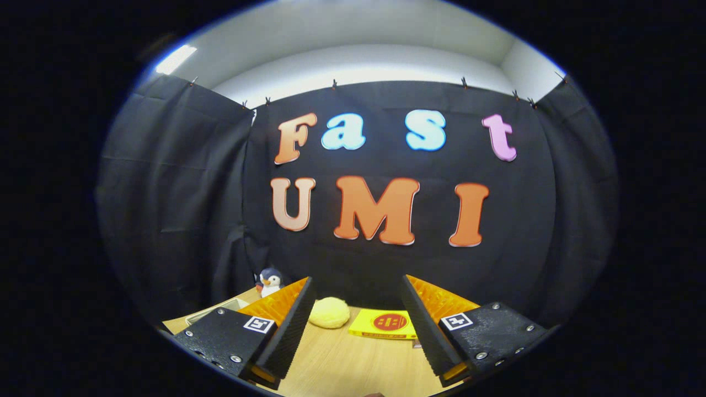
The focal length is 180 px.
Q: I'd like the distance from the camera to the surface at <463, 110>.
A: 27 in
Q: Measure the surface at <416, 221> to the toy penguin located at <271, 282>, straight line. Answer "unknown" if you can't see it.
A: 27 in
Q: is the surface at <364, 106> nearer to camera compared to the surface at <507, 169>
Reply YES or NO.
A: NO
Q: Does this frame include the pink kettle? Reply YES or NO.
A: NO
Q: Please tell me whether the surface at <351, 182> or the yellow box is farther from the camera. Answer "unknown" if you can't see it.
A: the surface at <351, 182>
